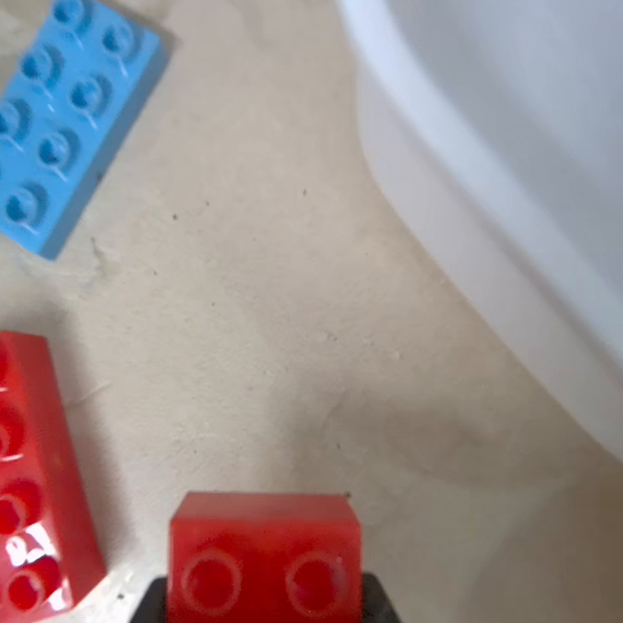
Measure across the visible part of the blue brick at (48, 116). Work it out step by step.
Actual span ≈ 3.3 cm
Endpoints: (4, 90), (114, 155)
Apparent span = √((114 − 4)² + (155 − 90)²) = 128 px
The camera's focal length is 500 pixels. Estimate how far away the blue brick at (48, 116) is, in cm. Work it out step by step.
Distance = focal length × actual span ÷ apparent span = 500 × 3.3 ÷ 128 = 12.9 cm
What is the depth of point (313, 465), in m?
0.131
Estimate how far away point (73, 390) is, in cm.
13.8
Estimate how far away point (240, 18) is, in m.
0.142
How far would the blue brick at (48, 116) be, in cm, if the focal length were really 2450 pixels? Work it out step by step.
Distance = focal length × actual span ÷ apparent span = 2450 × 3.3 ÷ 128 = 63.2 cm
